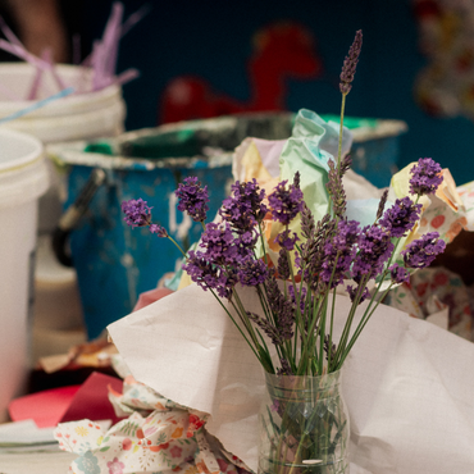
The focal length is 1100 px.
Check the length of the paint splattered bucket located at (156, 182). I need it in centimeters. Roughly 38.3 centimeters.
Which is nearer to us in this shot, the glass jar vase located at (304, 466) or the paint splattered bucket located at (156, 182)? Should be the glass jar vase.
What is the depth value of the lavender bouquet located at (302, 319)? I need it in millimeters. Around 706 millimeters.
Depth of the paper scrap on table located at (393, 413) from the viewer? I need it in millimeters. Its depth is about 784 millimeters.
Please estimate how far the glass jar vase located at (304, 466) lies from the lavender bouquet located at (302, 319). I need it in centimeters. Roughly 9.5 centimeters in a straight line.
